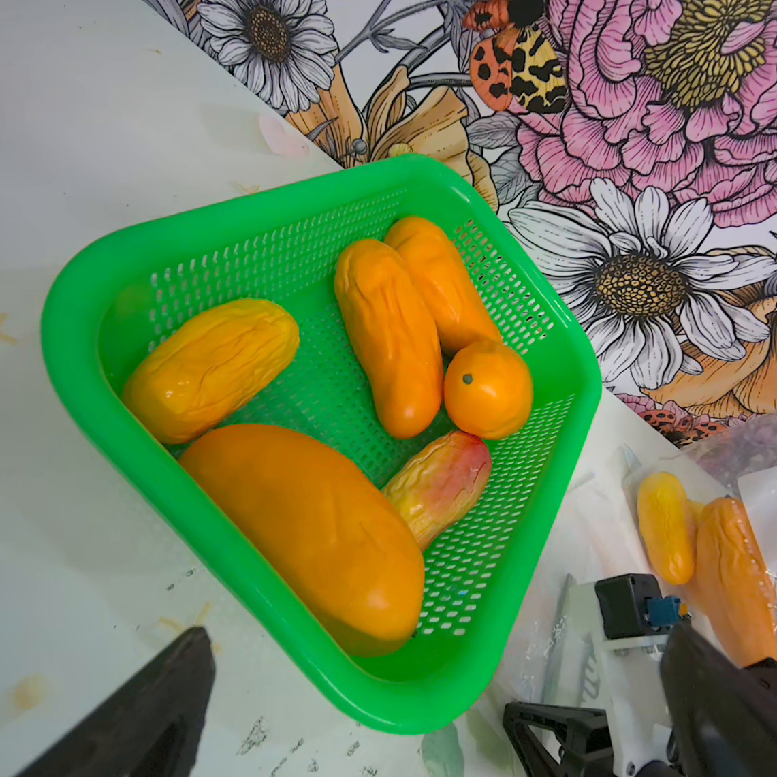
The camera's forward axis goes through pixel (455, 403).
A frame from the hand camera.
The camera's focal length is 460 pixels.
Prompt: quick one: x, y, z of the big mango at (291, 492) from the camera in m? axes x right, y down, z forward.
Response: [-0.079, 0.047, 0.240]

